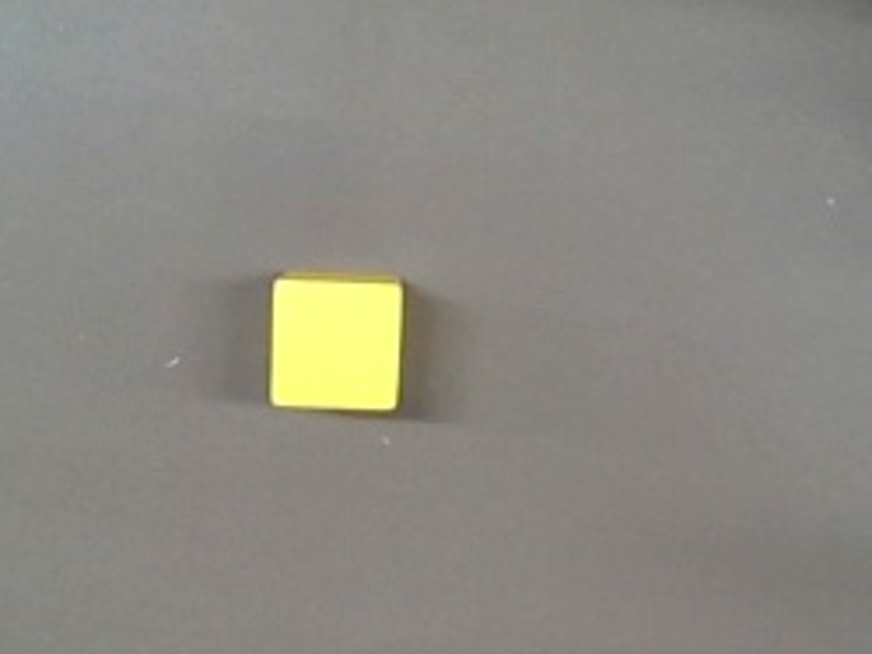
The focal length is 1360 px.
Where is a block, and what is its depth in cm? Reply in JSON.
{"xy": [341, 344], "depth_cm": 52.6}
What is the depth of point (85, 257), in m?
0.57
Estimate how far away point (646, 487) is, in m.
0.59
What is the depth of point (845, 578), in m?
0.59
